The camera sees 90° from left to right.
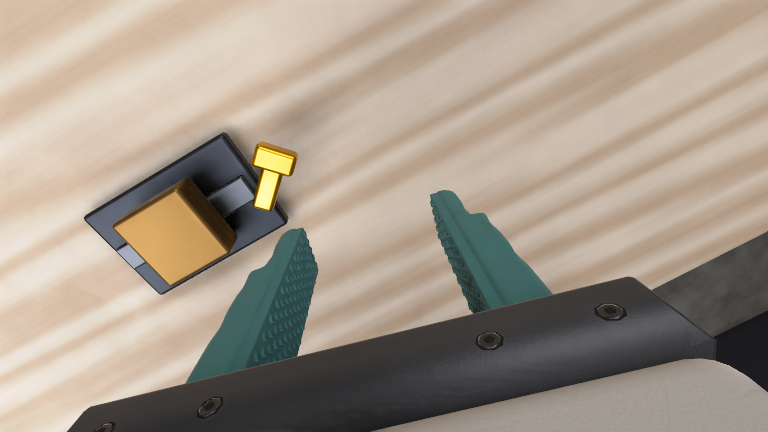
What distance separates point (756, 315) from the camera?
4.943 ft

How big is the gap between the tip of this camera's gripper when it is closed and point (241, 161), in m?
0.138

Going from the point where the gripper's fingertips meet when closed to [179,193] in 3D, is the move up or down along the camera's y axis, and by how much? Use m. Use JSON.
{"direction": "up", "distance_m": 0.022}

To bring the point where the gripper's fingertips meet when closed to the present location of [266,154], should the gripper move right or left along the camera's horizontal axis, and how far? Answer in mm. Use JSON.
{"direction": "left", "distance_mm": 66}

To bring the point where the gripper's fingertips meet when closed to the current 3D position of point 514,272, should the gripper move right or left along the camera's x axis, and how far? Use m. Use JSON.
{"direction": "right", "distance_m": 0.040}

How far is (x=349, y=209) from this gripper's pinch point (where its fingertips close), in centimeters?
12.7

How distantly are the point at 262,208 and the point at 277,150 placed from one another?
4.3 cm

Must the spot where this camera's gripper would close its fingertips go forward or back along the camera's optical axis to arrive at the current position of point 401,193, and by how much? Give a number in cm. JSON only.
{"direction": "forward", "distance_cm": 12.5}

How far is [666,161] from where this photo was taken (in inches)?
13.01

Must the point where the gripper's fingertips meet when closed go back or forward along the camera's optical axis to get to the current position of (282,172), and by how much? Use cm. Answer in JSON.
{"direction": "forward", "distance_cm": 5.6}

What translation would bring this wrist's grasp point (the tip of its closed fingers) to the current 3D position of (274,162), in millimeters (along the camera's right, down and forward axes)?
(-62, -41, 53)

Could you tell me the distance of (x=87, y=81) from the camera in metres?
0.252

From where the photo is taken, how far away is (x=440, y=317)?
0.364 metres

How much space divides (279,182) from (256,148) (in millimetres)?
28

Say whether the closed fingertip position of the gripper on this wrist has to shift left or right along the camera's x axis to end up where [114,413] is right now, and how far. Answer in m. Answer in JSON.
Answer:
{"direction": "left", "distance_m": 0.046}

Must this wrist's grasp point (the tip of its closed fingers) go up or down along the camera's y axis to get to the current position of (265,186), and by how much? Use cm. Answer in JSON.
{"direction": "up", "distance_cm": 2.7}

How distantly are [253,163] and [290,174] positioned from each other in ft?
0.075

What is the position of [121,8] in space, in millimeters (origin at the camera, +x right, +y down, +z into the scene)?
(-162, -128, 239)

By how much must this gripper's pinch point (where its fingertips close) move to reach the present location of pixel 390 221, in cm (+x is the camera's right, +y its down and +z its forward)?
(1.1, -0.4, 13.4)

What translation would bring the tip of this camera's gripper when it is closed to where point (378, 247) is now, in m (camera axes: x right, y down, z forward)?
(0.001, 0.018, 0.142)
